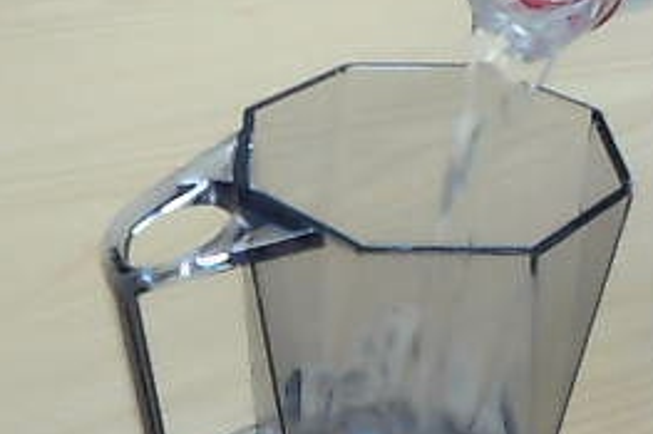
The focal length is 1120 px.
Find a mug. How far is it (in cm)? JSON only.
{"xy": [423, 308], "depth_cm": 20.9}
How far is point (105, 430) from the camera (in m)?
0.307
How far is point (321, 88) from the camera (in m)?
0.249
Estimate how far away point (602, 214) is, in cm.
20.9
